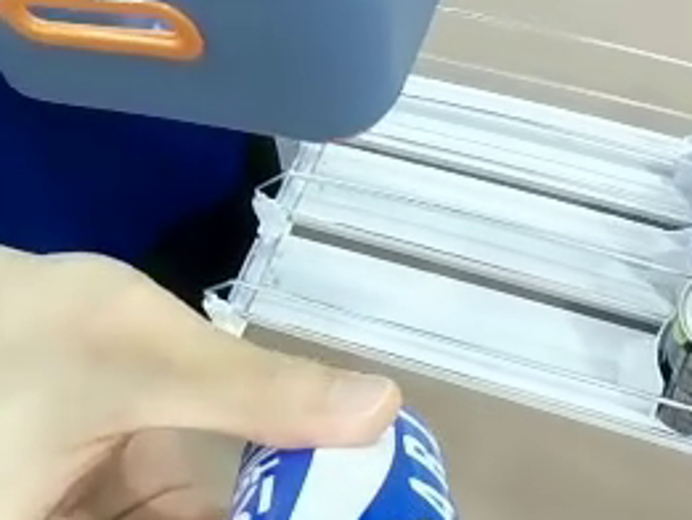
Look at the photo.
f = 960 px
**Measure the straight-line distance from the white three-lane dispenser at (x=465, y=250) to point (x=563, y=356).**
3.7 inches

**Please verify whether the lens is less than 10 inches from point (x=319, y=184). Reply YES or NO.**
NO

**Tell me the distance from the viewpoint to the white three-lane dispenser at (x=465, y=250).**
24.0 inches

